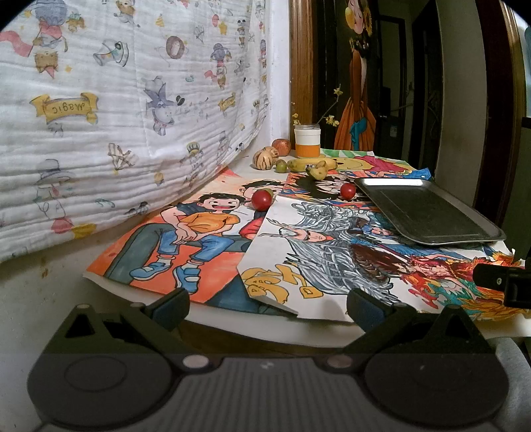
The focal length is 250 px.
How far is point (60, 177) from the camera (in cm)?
15.4
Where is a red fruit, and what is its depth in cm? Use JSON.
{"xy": [261, 199], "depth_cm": 35.3}
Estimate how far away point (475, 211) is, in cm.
32.5
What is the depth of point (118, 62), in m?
0.172
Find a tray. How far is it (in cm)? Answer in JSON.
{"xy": [464, 229], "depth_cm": 30.3}
